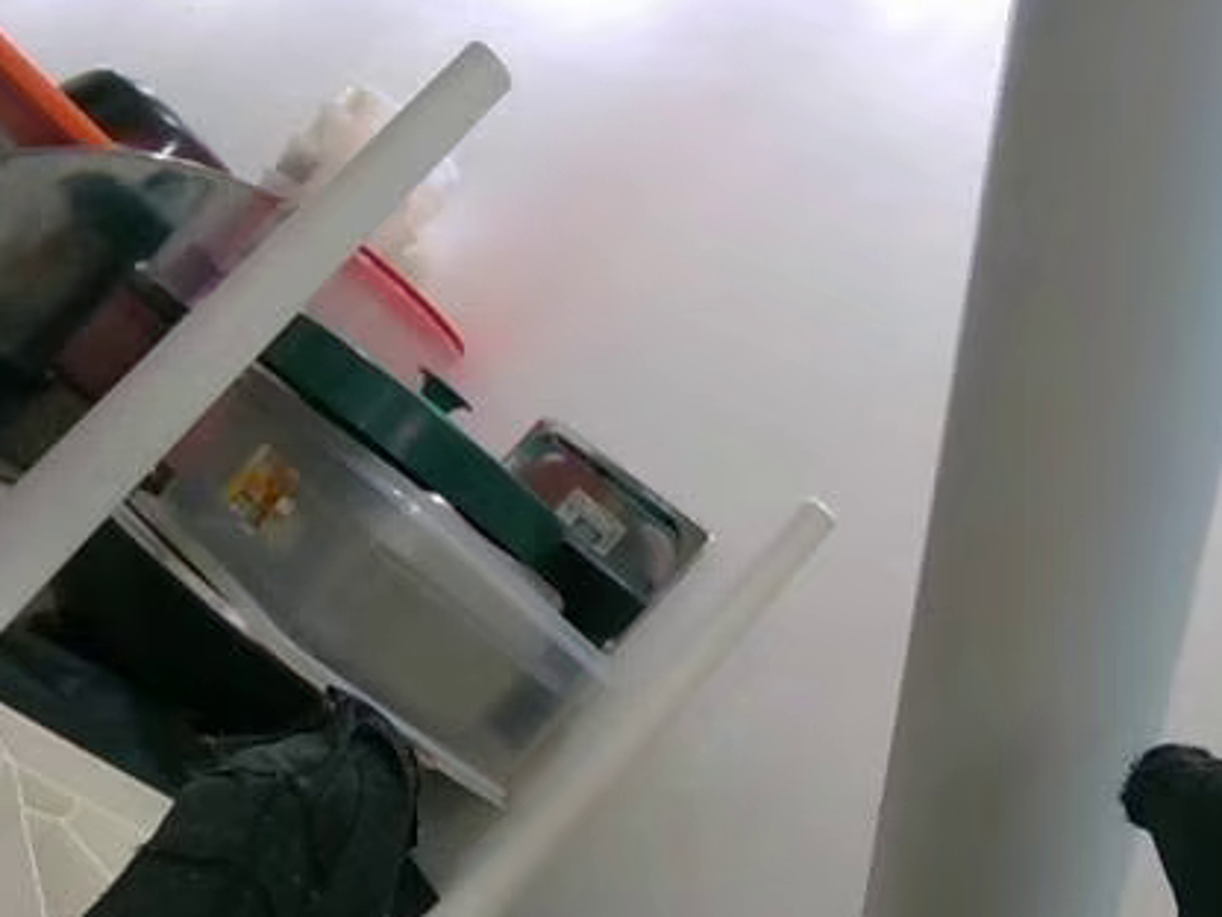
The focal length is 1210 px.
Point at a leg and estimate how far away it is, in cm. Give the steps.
Pixel: (1082, 583)
Endpoints: (921, 578), (1183, 630)
Size in pixels = √((1183 - 921)² + (630 - 578)²) = 267 px
Physical size ≈ 2.4 cm
Depth = focal length × physical size / size in pixels = 1210 × 2.4 / 267 = 10.9 cm
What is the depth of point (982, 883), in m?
0.108
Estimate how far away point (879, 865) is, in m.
0.118
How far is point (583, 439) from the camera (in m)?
1.154
